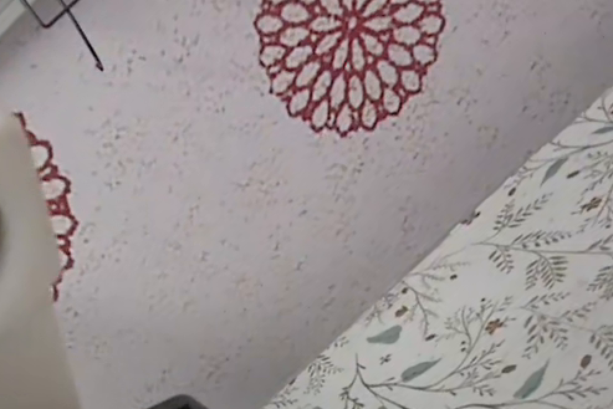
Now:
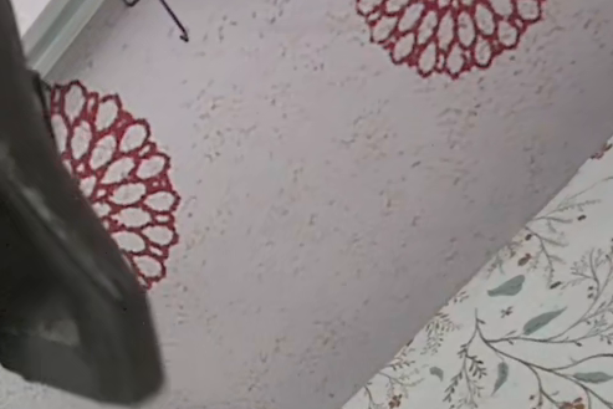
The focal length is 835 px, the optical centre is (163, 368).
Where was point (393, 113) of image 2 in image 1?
[285, 163]
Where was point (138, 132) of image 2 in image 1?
[41, 153]
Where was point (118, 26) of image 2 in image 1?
[29, 45]
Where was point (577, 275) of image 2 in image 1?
[450, 329]
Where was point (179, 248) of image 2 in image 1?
[73, 273]
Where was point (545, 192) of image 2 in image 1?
[415, 249]
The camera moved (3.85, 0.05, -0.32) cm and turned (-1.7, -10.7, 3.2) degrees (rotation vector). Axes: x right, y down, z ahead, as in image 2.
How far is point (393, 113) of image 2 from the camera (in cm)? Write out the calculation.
In image 1: (285, 163)
Lens distortion: small, but non-square pixels can throw off triangulation
Depth ≈ 70.2 cm
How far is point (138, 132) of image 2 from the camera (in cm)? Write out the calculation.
In image 1: (41, 153)
Lens distortion: small, but non-square pixels can throw off triangulation
Depth ≈ 69.3 cm
